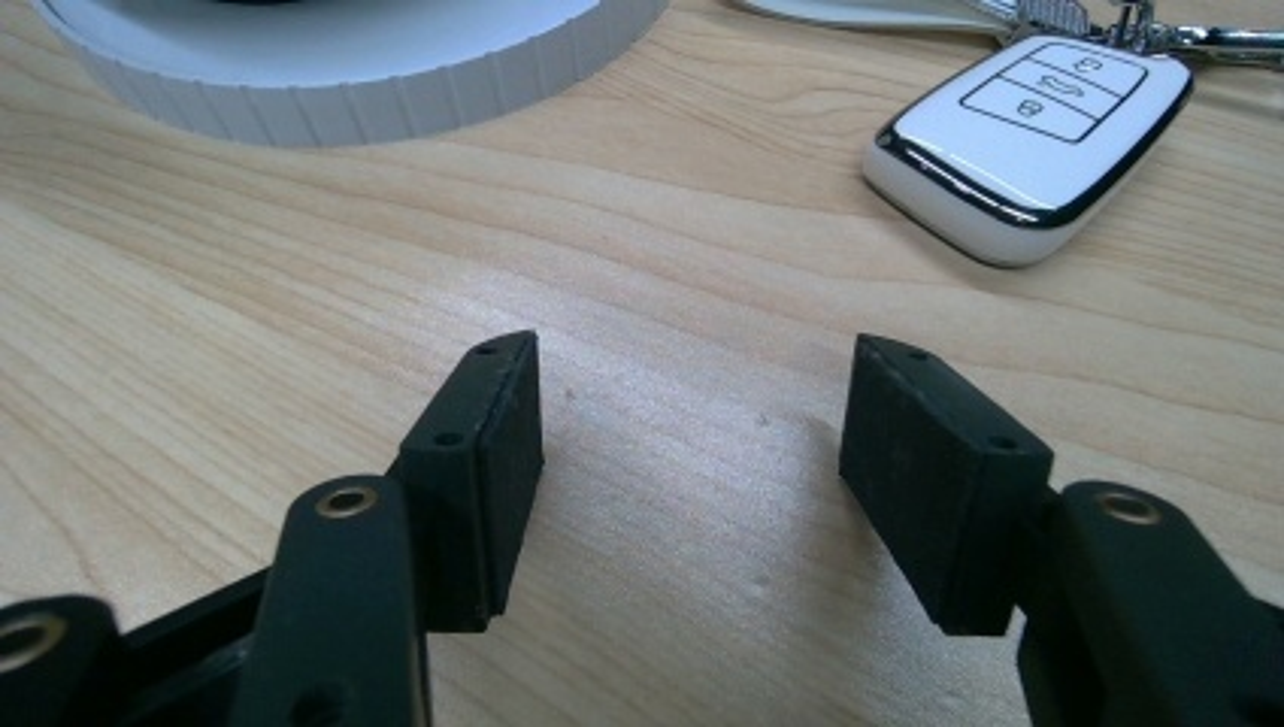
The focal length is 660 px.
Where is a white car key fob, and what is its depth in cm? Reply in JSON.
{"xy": [1000, 159], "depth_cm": 12.1}
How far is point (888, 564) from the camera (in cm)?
10.0
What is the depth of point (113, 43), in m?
0.14
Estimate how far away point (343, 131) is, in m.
0.14
